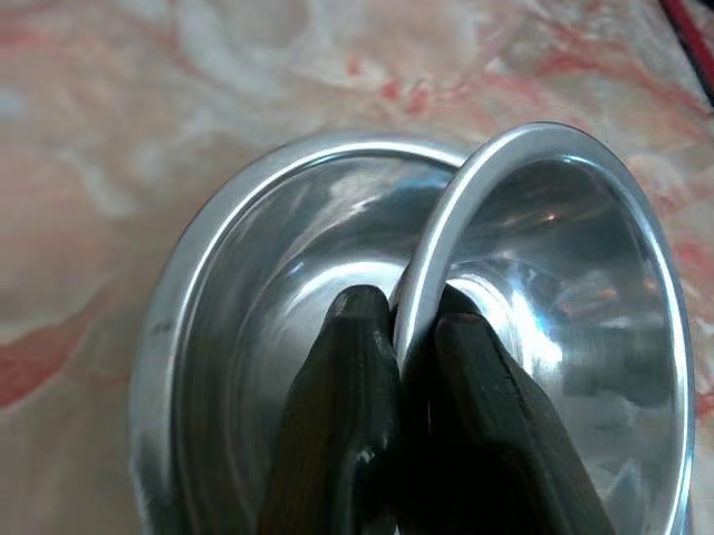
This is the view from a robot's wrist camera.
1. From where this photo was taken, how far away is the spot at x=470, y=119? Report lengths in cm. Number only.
26.0
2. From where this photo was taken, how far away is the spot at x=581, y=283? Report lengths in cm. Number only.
14.8
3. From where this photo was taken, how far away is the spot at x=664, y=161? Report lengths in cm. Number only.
36.0
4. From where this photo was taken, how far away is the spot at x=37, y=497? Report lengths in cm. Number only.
10.5
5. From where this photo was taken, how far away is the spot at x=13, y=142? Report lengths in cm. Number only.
14.2
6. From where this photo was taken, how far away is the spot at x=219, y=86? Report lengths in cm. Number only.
18.8
